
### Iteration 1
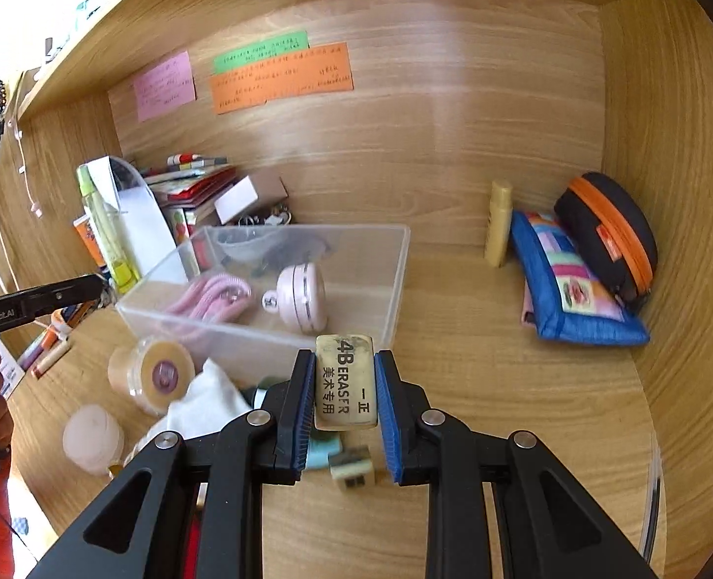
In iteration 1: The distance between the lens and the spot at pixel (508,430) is 185 mm.

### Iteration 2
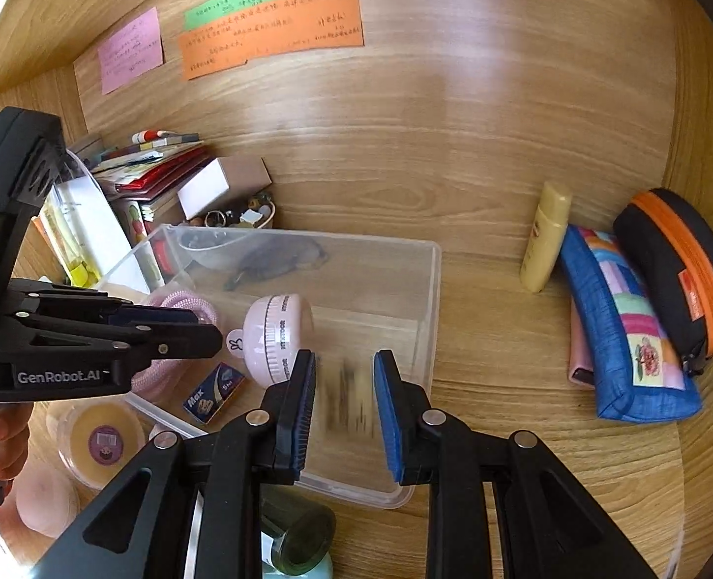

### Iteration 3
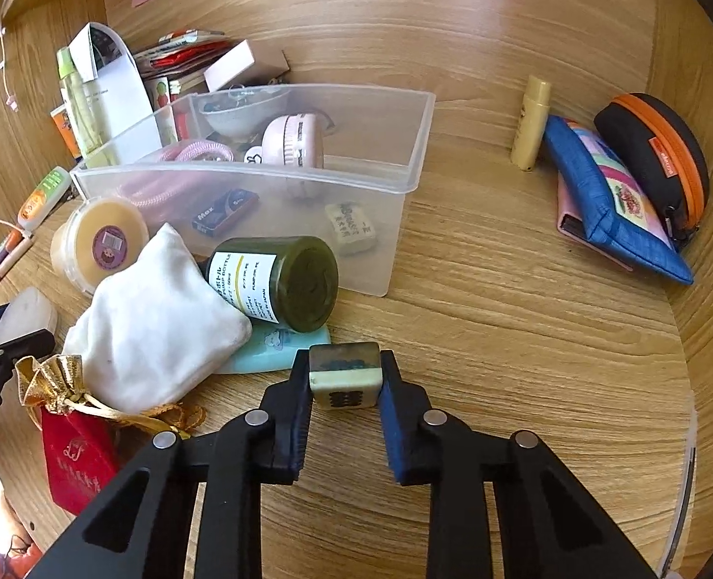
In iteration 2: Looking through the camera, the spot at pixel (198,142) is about 276 mm away.
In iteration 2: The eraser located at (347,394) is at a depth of 198 mm.
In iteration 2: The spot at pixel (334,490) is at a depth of 90 mm.
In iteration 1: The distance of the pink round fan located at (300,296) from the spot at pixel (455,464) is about 206 mm.
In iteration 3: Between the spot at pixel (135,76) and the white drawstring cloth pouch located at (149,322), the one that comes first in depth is the white drawstring cloth pouch located at (149,322).
